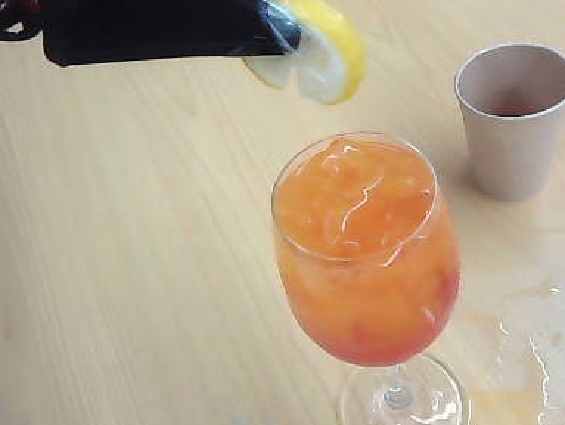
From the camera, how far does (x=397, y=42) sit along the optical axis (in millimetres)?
624

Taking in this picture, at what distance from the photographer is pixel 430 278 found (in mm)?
252

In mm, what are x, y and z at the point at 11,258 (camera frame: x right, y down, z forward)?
(-217, 37, 555)

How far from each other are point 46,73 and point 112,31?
52.2cm

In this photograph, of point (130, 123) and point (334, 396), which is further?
point (130, 123)

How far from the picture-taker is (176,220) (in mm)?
542

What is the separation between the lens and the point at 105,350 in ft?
1.571

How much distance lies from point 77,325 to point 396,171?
0.321 meters

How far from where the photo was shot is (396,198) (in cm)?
25.3

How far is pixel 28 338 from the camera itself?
501mm

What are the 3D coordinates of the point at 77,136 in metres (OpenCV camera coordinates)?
(-0.190, -0.071, 0.636)

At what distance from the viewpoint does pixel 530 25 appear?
59.8 cm

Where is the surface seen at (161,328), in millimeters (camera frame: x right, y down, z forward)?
(-84, 81, 480)

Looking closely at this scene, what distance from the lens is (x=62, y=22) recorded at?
226mm

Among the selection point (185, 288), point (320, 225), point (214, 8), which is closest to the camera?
point (214, 8)

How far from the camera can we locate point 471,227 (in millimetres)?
475

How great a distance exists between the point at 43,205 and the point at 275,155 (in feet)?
0.664

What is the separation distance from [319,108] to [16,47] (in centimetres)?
37.7

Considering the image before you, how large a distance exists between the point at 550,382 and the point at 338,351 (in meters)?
0.183

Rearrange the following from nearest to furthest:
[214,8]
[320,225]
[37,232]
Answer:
[214,8] < [320,225] < [37,232]

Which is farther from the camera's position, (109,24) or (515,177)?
(515,177)

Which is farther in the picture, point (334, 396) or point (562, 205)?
point (562, 205)

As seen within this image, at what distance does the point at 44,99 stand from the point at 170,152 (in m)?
0.175
